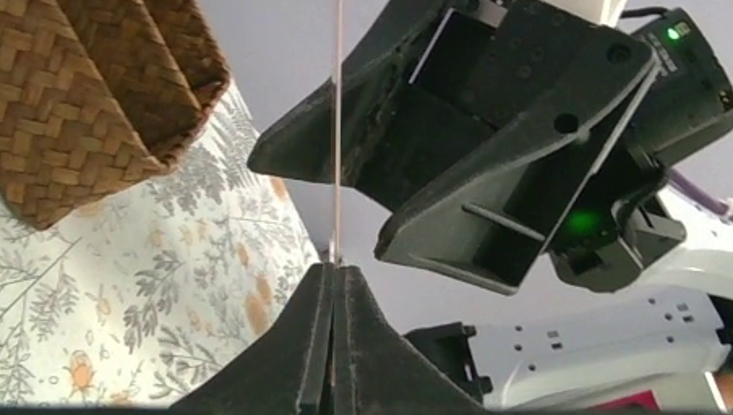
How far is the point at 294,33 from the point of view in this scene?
0.79 m

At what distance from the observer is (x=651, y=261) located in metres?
0.39

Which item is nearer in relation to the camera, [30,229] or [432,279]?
[30,229]

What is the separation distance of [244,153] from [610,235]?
429mm

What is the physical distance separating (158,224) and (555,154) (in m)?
0.31

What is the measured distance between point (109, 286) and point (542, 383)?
32.6 cm

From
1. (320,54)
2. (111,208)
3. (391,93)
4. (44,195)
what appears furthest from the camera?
(320,54)

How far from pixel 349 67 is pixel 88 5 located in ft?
0.68

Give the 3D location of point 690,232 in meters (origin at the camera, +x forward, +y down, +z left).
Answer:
(0.411, 0.014, -0.188)

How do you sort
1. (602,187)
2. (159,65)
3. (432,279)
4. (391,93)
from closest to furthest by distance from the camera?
(391,93) < (602,187) < (159,65) < (432,279)

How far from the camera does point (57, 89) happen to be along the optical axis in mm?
310

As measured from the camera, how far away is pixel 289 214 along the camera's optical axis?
77.5 centimetres

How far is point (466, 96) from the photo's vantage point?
0.910 ft

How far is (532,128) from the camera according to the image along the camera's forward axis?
23.3 centimetres

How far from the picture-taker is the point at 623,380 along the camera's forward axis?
0.54m

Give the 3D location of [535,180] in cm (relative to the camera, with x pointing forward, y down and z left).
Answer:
(25.6, -1.0, -6.2)

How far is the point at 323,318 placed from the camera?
109 millimetres

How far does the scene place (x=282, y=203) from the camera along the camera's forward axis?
763 mm

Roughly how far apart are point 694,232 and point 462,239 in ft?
0.79

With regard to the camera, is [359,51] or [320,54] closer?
[359,51]

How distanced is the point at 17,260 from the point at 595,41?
279 mm

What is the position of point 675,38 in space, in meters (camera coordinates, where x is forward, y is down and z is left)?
(0.310, -0.075, -0.137)

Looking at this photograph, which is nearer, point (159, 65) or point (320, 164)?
point (320, 164)
